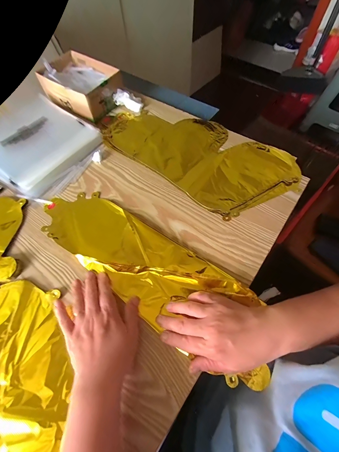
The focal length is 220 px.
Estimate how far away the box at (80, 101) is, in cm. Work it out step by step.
Edges: (36, 71), (114, 104)
Real span ~ 21.9 cm
Apparent span = sqrt((114 - 36)**2 + (104 - 71)**2) = 85 px
Depth = focal length * real span / apparent span = 220 * 21.9 / 85 = 56.7 cm
